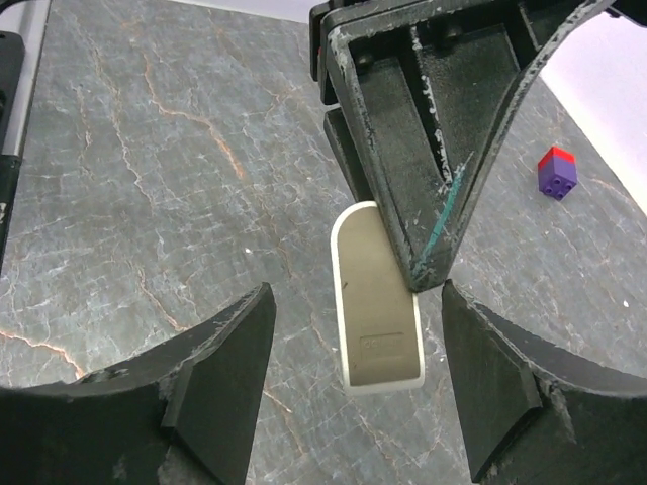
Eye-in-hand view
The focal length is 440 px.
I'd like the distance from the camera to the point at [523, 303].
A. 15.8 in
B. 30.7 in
A. 15.8 in
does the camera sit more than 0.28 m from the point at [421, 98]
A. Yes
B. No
B. No
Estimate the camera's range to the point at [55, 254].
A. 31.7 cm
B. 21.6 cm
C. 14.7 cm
A. 31.7 cm
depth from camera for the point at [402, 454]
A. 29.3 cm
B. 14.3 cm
A. 29.3 cm
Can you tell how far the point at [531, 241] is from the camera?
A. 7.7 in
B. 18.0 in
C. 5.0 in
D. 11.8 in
B. 18.0 in
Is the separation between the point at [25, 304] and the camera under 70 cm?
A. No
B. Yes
B. Yes
